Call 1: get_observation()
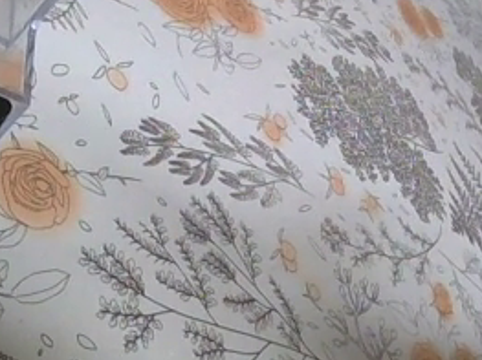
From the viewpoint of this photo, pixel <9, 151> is 20.9 centimetres away.
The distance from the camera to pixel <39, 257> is 20.2 centimetres.
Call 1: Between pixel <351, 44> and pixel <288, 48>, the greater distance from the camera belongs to pixel <351, 44>.
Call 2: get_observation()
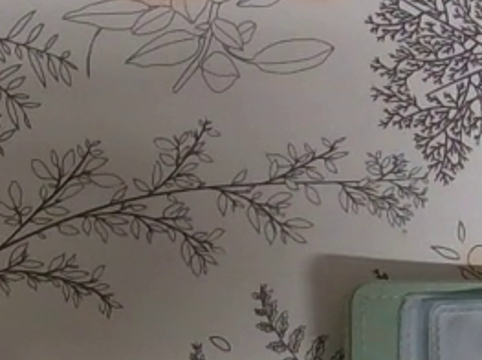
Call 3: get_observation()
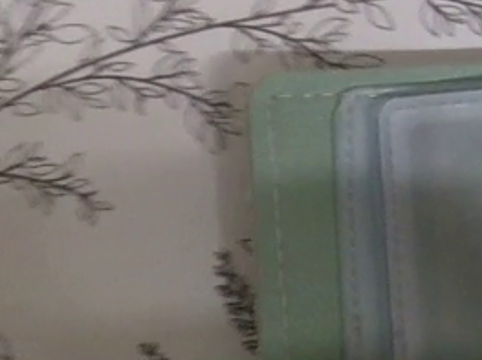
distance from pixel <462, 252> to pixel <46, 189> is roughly 6.3 centimetres
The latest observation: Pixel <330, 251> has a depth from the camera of 10.5 centimetres.
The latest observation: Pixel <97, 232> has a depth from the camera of 10.9 centimetres.
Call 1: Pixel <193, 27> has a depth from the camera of 31.3 centimetres.
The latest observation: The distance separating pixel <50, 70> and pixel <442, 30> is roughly 6.1 centimetres.
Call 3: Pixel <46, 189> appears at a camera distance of 10.9 centimetres.
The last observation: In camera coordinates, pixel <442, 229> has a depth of 10.4 centimetres.
